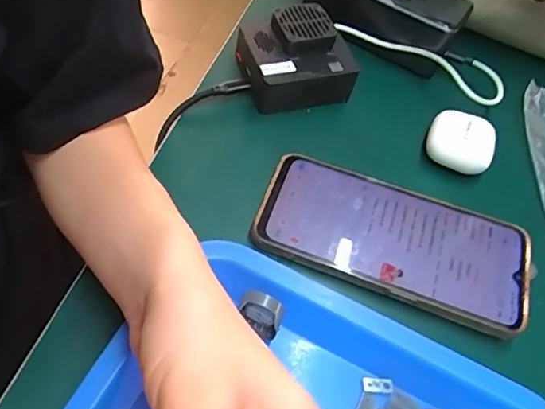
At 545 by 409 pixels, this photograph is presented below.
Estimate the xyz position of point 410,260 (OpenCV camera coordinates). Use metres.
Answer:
(0.084, 0.034, 0.324)

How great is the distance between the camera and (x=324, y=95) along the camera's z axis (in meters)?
0.395

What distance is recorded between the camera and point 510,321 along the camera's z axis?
1.018 feet

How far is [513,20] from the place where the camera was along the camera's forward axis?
1.451 ft

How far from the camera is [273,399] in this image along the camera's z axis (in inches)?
7.46

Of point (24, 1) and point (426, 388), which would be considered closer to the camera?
point (24, 1)

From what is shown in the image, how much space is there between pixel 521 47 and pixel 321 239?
296 mm

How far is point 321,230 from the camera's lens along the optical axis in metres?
0.325

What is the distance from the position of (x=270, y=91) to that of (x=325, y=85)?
0.044 meters

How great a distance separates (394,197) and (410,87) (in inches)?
5.22

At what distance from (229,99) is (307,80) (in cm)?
6.1

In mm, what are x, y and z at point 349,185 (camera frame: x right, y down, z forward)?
(52, -13, 350)

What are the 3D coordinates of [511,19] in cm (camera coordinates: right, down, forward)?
(20.1, -15.7, 44.1)

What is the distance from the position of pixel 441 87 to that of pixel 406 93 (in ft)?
0.088

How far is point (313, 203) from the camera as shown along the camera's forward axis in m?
0.338

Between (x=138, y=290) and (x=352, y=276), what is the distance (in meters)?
0.142

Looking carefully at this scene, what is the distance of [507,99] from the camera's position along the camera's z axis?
417 millimetres

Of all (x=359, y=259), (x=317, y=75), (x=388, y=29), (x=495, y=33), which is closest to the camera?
(x=359, y=259)

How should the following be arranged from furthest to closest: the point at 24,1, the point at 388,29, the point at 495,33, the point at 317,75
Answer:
the point at 495,33 > the point at 388,29 > the point at 317,75 > the point at 24,1

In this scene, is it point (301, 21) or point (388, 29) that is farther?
point (388, 29)

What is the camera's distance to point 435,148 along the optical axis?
0.373 metres

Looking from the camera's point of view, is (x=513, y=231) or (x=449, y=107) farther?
(x=449, y=107)

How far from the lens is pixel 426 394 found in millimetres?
279
